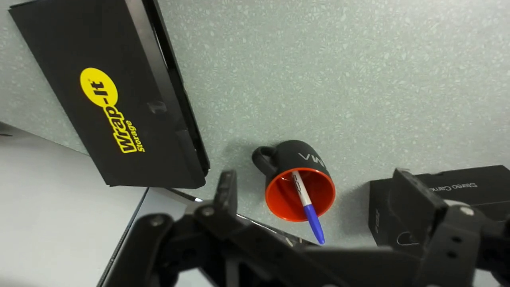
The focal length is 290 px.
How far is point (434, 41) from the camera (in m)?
0.359
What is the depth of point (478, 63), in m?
0.372
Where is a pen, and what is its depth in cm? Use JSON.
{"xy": [310, 213], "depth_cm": 38.1}
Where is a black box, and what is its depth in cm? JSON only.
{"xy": [98, 41], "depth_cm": 30.8}
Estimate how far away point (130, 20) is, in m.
0.286
